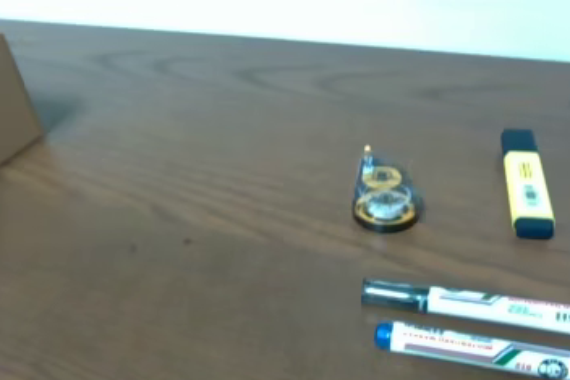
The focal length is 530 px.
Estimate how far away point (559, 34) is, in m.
0.528
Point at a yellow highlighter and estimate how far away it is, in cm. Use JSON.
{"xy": [527, 180], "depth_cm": 36.5}
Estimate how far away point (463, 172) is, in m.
0.406
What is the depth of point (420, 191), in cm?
39.0
